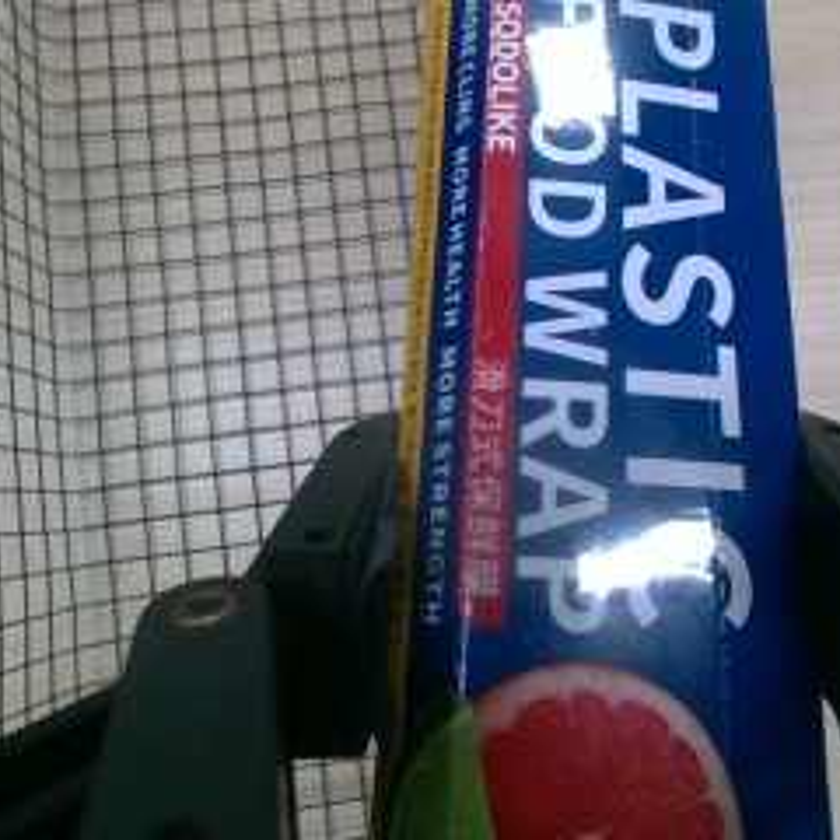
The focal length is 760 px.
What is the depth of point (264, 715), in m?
0.055
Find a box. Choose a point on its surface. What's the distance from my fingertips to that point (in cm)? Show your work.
Where the fingertips would meet: pixel (579, 471), depth ≈ 11.4 cm
Box: pixel (603, 691), depth ≈ 7.8 cm
Forward = object depth - fingertip depth = 7.8 - 11.4 = -3.6 cm
Right of the fingertips ≈ 0.0 cm
Down from the fingertips ≈ 2.0 cm
Total distance = √(forward² + right² + down²) = √((-3.6)² + 0.0² + 2.0²) = 4.1 cm
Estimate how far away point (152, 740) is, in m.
0.053
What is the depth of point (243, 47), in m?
0.290
